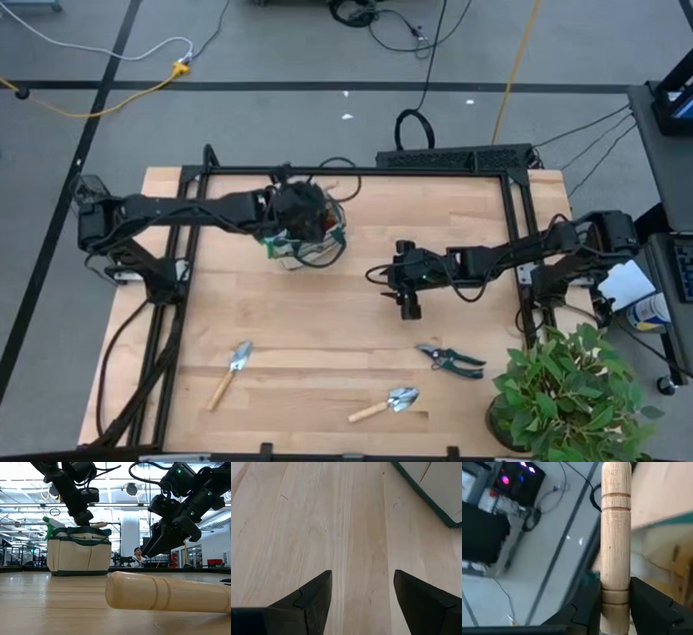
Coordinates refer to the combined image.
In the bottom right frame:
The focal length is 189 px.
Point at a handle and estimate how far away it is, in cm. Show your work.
Location: (615, 538)
Edges: (600, 555), (630, 556)
Apparent span = sqrt((630 - 600)**2 + (556 - 555)**2) = 30 px
Actual span ~ 1.5 cm
Depth = focal length * actual span / apparent span = 189 * 1.5 / 30 = 9.4 cm
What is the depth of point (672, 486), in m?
0.282
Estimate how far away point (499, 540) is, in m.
2.109
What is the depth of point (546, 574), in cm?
175.8
